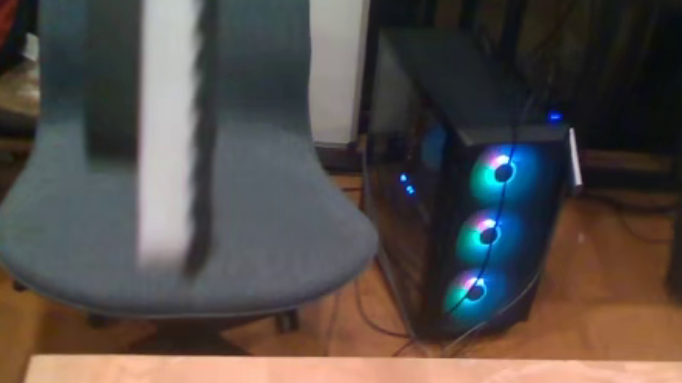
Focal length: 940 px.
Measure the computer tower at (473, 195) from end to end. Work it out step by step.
Real span ≈ 66.6 cm
Opposite edges: (473, 40), (473, 329)
Span in the image = 329 − 40 = 289 px
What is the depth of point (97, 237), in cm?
129.8
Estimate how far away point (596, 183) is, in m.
2.827
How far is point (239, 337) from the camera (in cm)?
198.5
